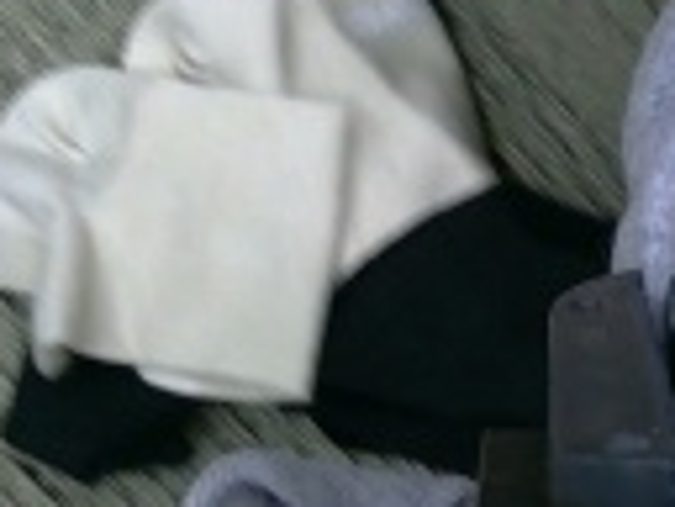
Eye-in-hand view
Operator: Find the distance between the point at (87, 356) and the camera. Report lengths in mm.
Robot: 325 mm.
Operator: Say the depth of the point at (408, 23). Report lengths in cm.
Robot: 34.0 cm.
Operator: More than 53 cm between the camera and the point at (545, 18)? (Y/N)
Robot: N.
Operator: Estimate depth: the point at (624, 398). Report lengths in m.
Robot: 0.084 m.
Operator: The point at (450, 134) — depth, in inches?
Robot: 13.0 in.
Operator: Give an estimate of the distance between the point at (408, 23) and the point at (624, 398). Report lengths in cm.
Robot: 26.8 cm.
